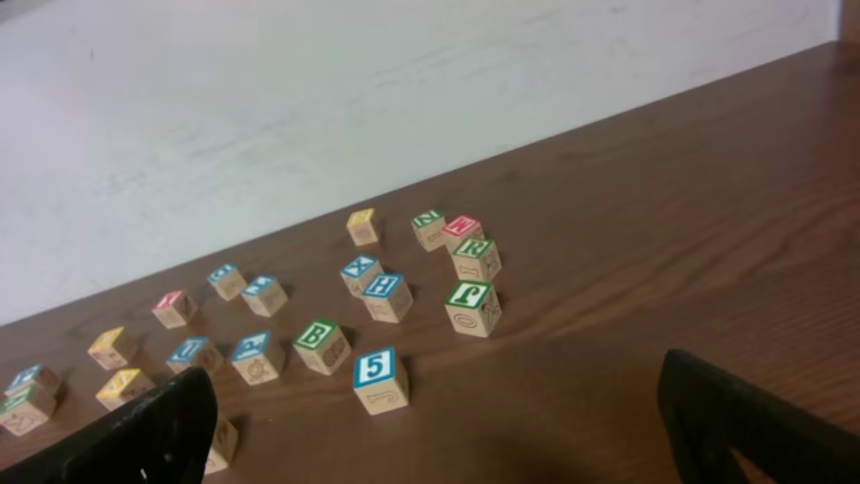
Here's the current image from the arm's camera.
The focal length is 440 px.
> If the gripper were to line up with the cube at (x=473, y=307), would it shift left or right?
Right
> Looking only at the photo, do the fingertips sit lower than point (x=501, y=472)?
No
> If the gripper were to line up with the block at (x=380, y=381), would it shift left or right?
Left
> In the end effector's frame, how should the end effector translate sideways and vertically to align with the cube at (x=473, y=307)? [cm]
3.4 cm to the right, 10.8 cm down
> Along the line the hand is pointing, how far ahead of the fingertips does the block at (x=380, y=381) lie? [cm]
15.4 cm
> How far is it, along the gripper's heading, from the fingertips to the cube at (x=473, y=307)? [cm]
20.1 cm
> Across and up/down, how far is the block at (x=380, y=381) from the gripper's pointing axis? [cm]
3.1 cm to the left, 13.6 cm down
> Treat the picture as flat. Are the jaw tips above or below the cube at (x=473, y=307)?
Below
